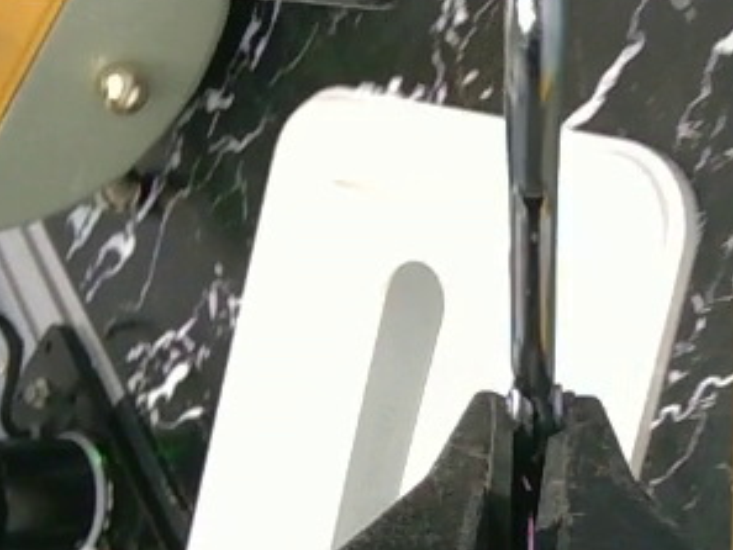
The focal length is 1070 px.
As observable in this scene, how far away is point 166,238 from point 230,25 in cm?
11.3

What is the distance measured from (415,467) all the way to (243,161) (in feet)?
0.635

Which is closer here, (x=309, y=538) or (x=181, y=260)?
(x=309, y=538)

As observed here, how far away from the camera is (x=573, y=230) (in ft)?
1.246

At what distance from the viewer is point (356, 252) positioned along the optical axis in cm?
45.1

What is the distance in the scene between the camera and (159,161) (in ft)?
1.945

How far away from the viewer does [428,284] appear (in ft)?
1.384

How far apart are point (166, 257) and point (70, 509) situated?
132mm

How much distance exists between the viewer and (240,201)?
538 millimetres

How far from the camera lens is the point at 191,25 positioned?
20.24 inches

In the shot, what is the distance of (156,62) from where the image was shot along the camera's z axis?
519mm

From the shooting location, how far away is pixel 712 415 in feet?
1.122

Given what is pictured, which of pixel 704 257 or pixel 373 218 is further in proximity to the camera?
pixel 373 218

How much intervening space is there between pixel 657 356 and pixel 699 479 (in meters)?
0.044

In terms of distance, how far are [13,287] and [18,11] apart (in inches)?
9.99

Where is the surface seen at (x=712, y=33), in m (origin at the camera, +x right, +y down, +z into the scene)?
(0.119, -0.084, 0.356)

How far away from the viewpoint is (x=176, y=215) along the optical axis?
576 mm

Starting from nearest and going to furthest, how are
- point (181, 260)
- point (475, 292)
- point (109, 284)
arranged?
1. point (475, 292)
2. point (181, 260)
3. point (109, 284)

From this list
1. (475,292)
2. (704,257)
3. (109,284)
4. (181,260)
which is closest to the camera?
(704,257)

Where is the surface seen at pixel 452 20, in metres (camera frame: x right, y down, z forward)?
(0.037, -0.105, 0.447)

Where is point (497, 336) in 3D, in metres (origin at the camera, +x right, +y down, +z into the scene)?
(0.049, 0.023, 0.396)

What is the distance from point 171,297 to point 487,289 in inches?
8.73
